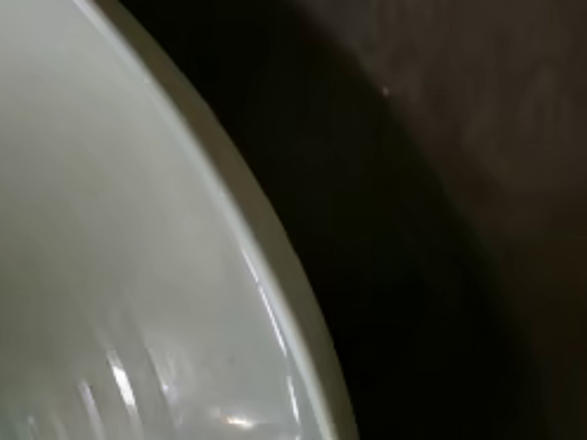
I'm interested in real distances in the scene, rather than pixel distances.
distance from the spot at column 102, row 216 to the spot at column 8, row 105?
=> 1.9 centimetres
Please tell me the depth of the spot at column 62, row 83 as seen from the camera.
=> 9.8 centimetres
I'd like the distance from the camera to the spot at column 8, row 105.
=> 10.3 centimetres
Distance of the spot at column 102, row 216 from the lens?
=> 10.1 centimetres
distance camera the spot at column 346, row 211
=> 8.9 centimetres
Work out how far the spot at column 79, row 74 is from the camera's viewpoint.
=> 9.7 centimetres
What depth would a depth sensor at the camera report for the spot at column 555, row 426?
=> 8.4 centimetres
